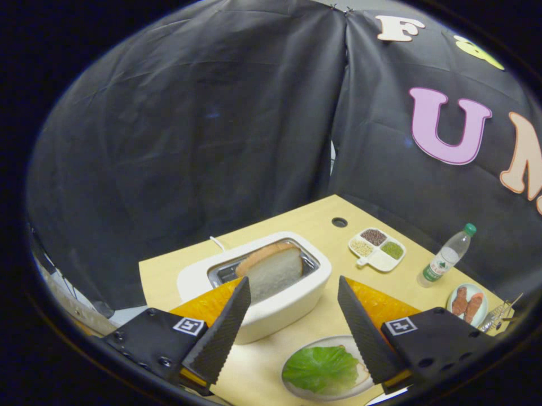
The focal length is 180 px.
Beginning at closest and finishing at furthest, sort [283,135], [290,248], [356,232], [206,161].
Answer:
1. [290,248]
2. [356,232]
3. [206,161]
4. [283,135]

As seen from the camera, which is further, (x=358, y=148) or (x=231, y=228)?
(x=231, y=228)

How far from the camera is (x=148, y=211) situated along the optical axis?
59.6 centimetres

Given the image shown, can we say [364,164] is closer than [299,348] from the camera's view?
No

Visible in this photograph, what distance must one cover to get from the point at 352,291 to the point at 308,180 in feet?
2.431

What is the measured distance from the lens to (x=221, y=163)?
652mm

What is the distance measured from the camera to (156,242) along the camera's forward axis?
26.11 inches

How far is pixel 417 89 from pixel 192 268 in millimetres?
837

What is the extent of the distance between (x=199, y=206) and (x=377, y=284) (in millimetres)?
670

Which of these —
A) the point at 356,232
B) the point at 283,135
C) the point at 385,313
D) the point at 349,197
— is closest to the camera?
the point at 385,313

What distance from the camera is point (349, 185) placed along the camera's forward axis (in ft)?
2.509

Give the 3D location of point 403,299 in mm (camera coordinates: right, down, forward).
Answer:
(310, 271, 300)

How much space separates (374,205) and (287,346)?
67.2cm

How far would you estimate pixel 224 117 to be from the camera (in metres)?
0.564

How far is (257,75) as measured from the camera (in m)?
0.510

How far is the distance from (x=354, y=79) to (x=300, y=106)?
0.917 ft

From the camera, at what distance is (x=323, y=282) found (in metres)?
0.219

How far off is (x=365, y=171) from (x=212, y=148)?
0.601 meters

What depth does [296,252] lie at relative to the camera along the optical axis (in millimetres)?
216

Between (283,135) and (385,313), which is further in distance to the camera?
(283,135)

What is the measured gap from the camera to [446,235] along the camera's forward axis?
1.411ft

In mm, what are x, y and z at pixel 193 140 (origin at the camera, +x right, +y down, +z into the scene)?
(-271, -243, 564)

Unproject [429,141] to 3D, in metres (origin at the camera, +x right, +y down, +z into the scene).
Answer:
(0.521, -0.255, 0.418)
